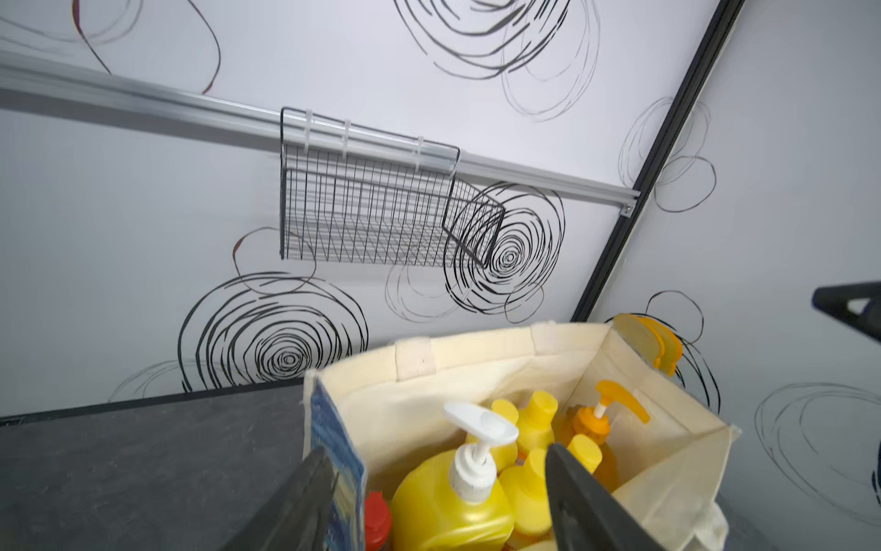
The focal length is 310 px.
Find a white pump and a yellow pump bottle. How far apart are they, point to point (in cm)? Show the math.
White pump: pixel (472, 469), depth ≈ 23.2 cm
Yellow pump bottle: pixel (451, 508), depth ≈ 23.6 cm
Offset across the image ≈ 3.4 cm
Depth offset = 23.6 - 23.2 = 0.4 cm
Distance = √(offset across the image² + depth offset²) = √(3.4² + 0.4²) = 3.4 cm
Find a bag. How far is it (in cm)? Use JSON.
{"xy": [390, 389], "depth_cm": 26.8}
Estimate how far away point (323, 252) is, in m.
0.54
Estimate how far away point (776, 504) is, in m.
0.55
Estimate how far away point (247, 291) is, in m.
0.51
